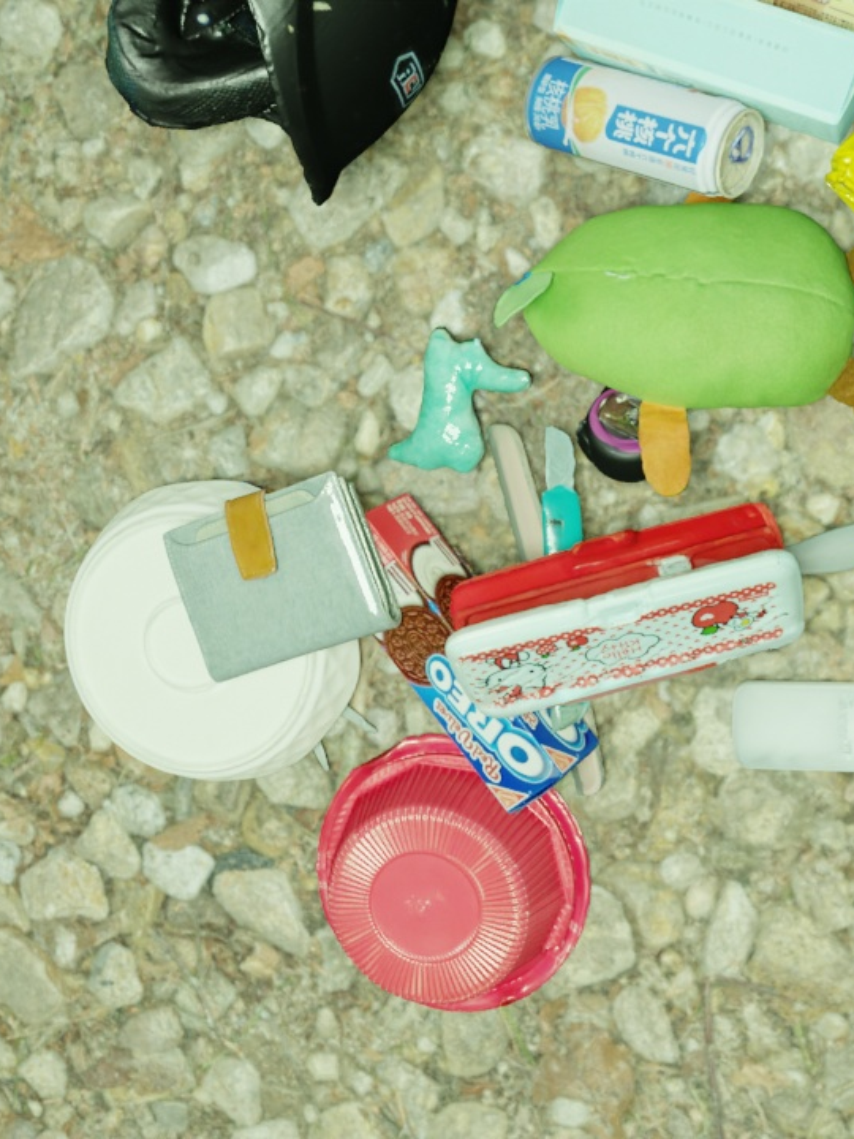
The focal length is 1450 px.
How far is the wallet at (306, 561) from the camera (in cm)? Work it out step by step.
Endpoints: (181, 603), (374, 543)
Physical size ≈ 12.3 cm
Apparent size = √((374 - 181)² + (603 - 543)²) = 202 px
Distance from the camera = focal length · physical size / apparent size = 1450 · 12.3 / 202 = 88.3 cm
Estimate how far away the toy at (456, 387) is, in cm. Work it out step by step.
Endpoints: (477, 339), (431, 469)
Physical size ≈ 8.7 cm
Apparent size = √((477 - 431)² + (469 - 339)²) = 138 px
Distance from the camera = focal length · physical size / apparent size = 1450 · 8.7 / 138 = 91.4 cm
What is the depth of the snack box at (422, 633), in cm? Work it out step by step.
Endpoints: (369, 509), (589, 794)
Physical size ≈ 22.7 cm
Apparent size = √((589 - 369)² + (794 - 509)²) = 360 px
Distance from the camera = focal length · physical size / apparent size = 1450 · 22.7 / 360 = 91.4 cm
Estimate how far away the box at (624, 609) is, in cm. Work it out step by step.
Endpoints: (448, 659), (800, 562)
Physical size ≈ 20.7 cm
Apparent size = √((800 - 448)² + (659 - 562)²) = 365 px
Distance from the camera = focal length · physical size / apparent size = 1450 · 20.7 / 365 = 82.2 cm
